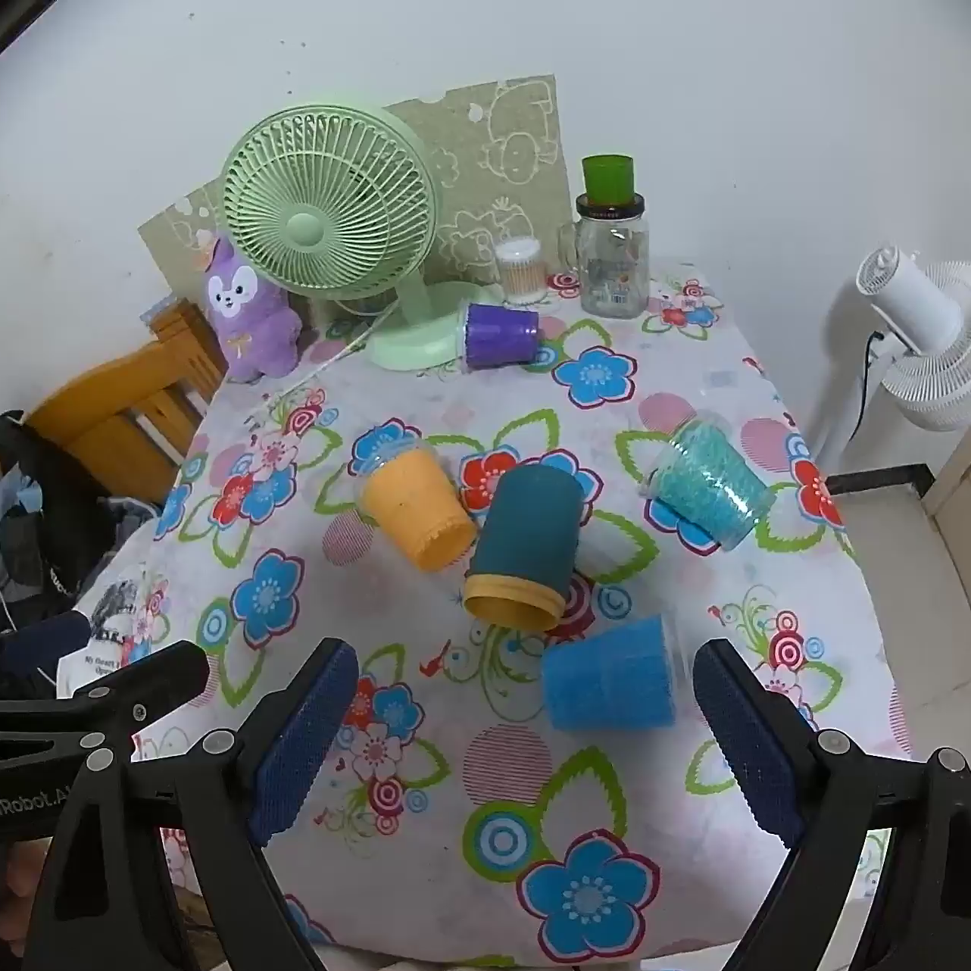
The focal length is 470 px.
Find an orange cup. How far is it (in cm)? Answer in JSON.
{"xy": [419, 516], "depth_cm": 32.1}
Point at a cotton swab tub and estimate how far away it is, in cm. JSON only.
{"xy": [521, 270], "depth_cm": 50.3}
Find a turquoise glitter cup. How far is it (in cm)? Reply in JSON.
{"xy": [710, 485], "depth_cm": 29.5}
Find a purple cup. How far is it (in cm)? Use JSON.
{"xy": [502, 334], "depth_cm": 43.2}
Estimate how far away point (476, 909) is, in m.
0.217
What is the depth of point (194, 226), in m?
0.431
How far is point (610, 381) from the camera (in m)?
0.441
